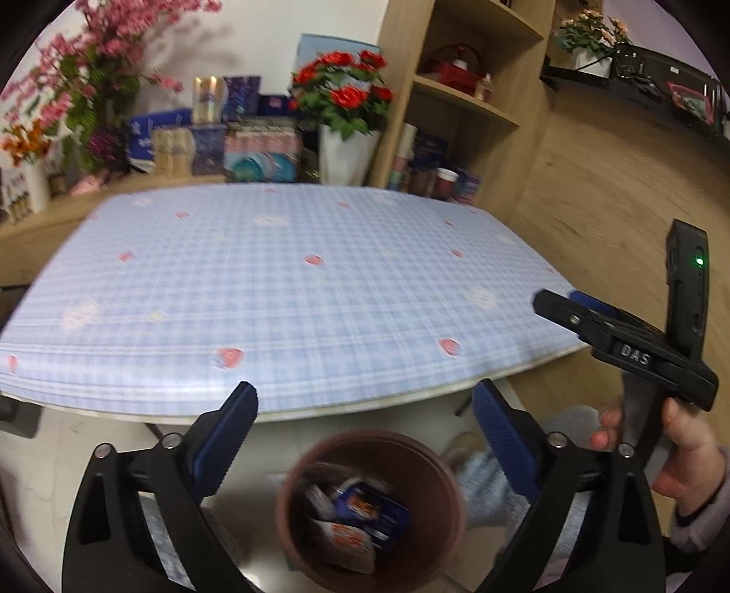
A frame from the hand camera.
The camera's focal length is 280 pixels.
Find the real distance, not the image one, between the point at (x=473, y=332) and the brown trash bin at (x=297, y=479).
Approximately 31.7 cm
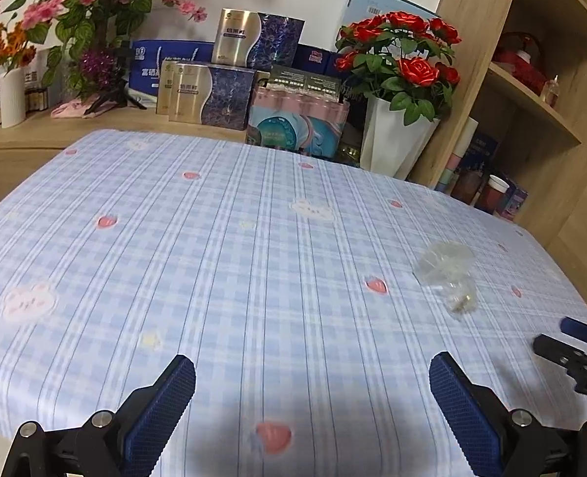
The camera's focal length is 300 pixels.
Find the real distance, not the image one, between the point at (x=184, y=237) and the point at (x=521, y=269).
Approximately 60.6 cm
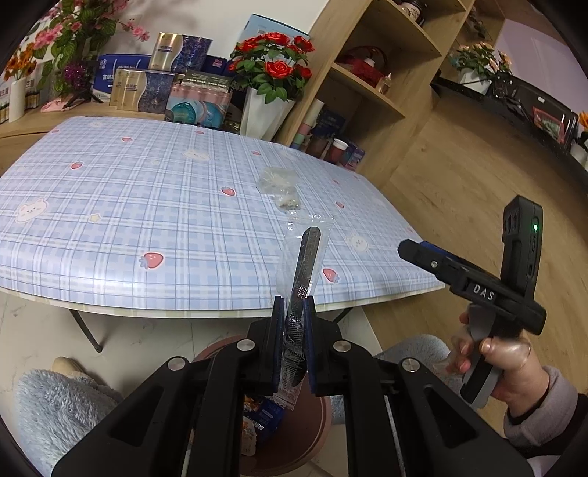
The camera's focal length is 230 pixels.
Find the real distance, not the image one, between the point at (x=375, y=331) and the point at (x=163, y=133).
Approximately 113.4 cm
